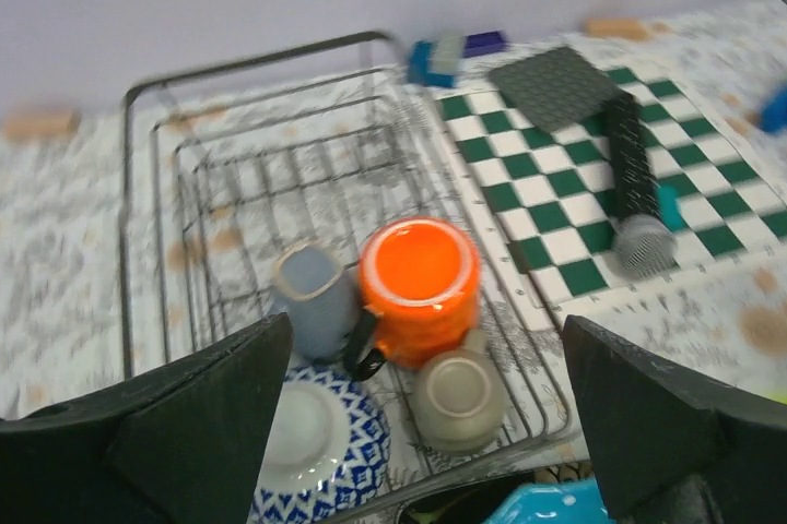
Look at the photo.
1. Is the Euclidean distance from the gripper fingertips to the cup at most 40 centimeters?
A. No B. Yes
B
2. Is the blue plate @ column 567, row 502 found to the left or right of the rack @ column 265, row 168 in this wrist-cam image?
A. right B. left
A
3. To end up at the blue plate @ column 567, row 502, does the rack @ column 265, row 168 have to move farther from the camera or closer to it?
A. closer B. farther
A
